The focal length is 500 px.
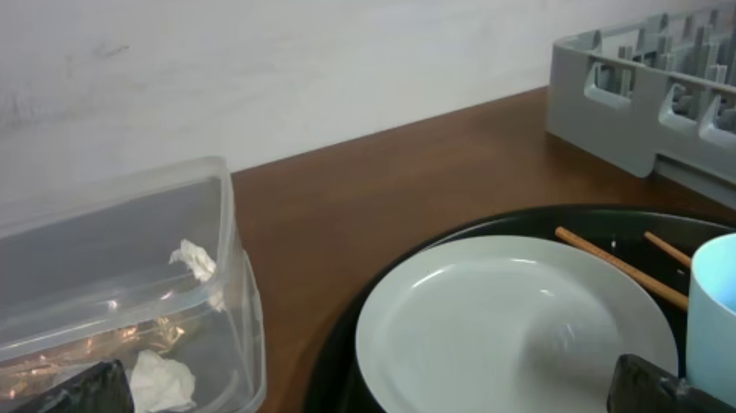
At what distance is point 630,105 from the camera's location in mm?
464

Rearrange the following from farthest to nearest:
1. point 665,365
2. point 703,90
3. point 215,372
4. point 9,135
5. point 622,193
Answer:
point 9,135 → point 622,193 → point 703,90 → point 215,372 → point 665,365

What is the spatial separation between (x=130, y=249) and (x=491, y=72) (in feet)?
1.694

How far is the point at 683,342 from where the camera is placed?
29.7 centimetres

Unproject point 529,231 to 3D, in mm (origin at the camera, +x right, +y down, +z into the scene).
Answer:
(135, 21, 409)

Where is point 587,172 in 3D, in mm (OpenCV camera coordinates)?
(225, -35, 502)

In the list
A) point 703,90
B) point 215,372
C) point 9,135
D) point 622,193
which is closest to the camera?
point 215,372

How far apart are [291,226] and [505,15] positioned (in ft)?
1.367

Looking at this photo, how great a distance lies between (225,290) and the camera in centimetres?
28.4

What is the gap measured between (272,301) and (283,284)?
2.1cm

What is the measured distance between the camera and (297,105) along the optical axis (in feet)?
2.020

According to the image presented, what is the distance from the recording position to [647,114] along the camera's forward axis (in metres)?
0.446

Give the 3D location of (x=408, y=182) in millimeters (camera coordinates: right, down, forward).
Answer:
(44, -25, 535)

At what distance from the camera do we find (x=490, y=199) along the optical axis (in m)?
0.484

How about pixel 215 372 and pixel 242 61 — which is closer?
pixel 215 372

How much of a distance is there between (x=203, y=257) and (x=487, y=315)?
8.84 inches

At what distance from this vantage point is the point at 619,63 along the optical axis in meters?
0.466

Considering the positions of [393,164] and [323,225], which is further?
[393,164]

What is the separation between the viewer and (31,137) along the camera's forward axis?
1.734 feet

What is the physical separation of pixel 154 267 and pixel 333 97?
0.312 meters

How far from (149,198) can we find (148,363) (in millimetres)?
148

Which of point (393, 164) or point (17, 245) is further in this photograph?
point (393, 164)

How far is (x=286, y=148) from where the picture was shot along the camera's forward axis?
2.083 feet
